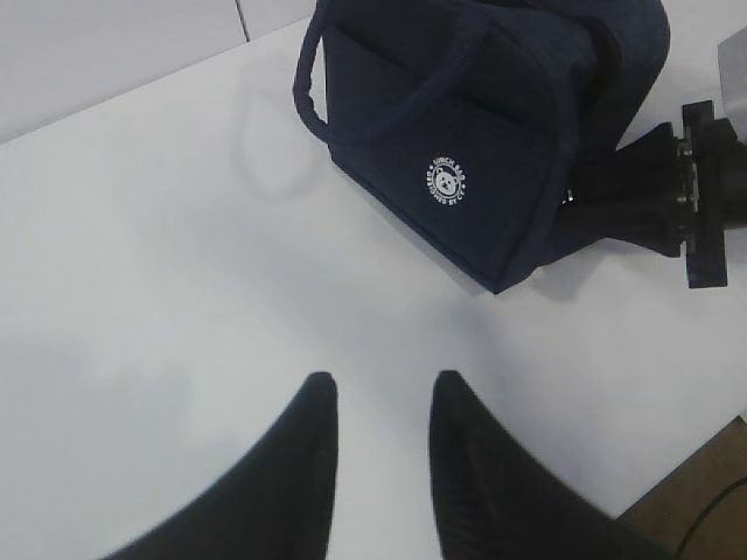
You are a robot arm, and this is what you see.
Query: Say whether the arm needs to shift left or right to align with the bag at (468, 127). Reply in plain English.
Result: With the gripper as reference, the bag at (468, 127) sits to the right.
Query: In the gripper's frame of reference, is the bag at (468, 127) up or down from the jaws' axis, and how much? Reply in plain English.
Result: In the gripper's frame, the bag at (468, 127)'s up/down displacement from the approach line is 2.8 cm up.
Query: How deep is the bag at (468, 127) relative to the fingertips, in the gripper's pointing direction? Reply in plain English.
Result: Moving straight along its axis, the tool tip reaches the level of the bag at (468, 127) after 24.1 cm.
